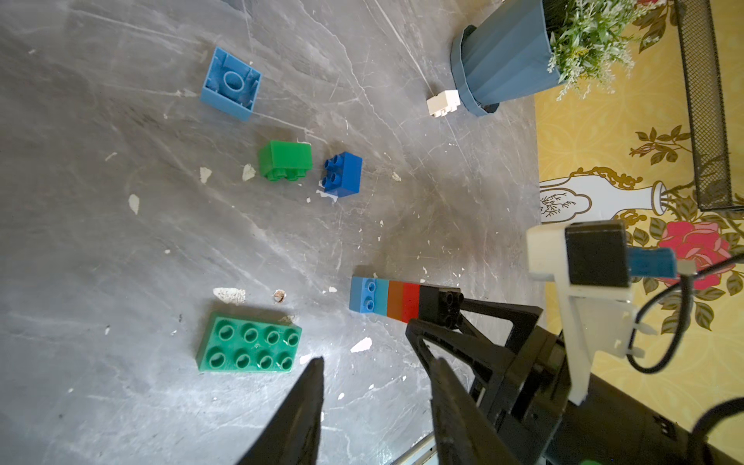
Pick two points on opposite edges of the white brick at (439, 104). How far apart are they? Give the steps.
True size ≈ 4.3 cm
Endpoints: (428, 110), (458, 96)
Size in the image = √((458 - 428)² + (110 - 96)²) = 33 px
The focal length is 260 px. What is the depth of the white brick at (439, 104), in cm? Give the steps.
Depth = focal length · true size / size in the image = 260 · 4.3 / 33 = 33.9 cm
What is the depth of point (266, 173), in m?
0.203
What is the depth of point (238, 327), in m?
0.179
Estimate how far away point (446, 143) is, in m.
0.388
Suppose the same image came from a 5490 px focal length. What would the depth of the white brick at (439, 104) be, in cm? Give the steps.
Depth = focal length · true size / size in the image = 5490 · 4.3 / 33 = 715.4 cm
